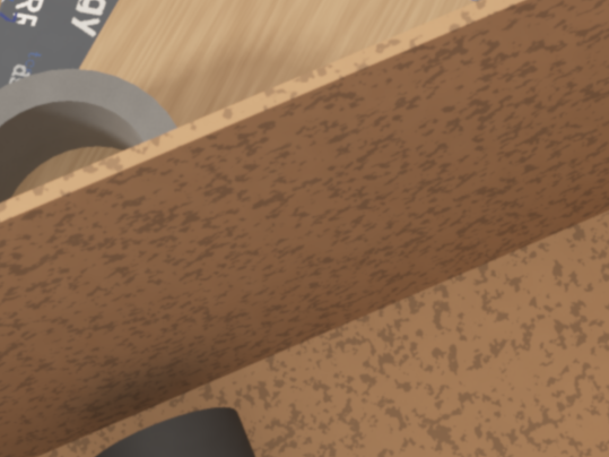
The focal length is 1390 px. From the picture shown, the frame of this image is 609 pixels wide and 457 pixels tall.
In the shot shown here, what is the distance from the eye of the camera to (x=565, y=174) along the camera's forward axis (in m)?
0.493

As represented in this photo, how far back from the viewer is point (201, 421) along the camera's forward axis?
49.1 centimetres

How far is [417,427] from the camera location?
0.537 metres

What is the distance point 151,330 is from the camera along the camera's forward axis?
0.466m

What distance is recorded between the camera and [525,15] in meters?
0.359

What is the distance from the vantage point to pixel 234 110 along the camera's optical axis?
0.349m

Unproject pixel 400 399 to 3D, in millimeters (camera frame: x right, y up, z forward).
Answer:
(37, -66, 541)

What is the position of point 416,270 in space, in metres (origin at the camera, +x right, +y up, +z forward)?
(0.042, -0.016, 0.526)

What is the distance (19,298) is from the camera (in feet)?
1.293

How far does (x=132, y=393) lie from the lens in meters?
0.521

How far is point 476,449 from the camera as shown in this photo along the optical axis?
1.744ft

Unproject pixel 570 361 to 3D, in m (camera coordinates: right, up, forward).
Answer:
(0.102, -0.051, 0.539)

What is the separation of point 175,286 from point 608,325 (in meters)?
0.191
